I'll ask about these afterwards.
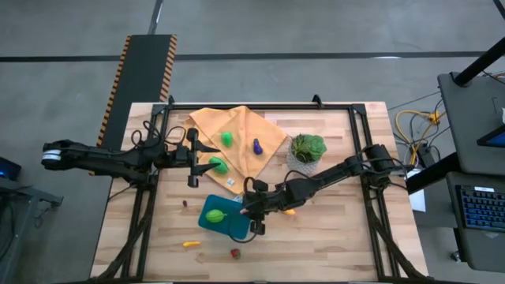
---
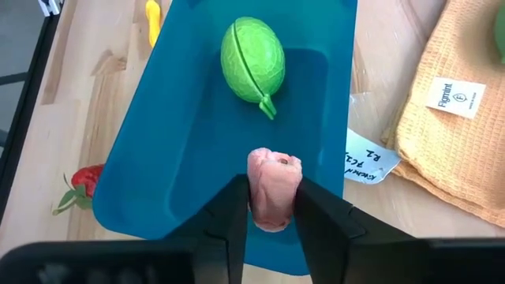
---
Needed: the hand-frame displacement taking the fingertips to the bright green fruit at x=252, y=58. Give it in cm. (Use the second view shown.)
Left by 1.0 cm, up by 4.7 cm and forward by 9.2 cm.
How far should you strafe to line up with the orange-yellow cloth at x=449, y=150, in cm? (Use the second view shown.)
Right by 12.3 cm.
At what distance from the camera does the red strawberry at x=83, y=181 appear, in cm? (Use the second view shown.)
About 18.2 cm.
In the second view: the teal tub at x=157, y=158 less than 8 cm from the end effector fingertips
No.
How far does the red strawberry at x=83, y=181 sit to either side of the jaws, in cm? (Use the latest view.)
Left by 13.0 cm.
